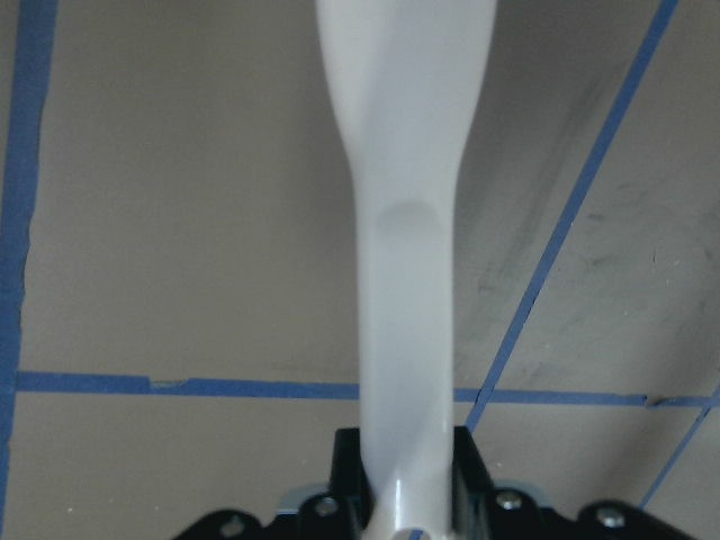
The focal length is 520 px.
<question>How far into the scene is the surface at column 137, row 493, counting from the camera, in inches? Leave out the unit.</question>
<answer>10.0</answer>
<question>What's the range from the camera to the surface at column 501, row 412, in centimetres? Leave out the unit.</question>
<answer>32.8</answer>
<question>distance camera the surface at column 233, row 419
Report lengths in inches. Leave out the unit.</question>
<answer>10.1</answer>
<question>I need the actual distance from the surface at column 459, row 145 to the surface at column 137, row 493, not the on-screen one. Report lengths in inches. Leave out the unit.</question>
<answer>9.1</answer>
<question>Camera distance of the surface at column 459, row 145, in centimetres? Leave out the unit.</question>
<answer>12.9</answer>
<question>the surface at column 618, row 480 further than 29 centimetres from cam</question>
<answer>Yes</answer>
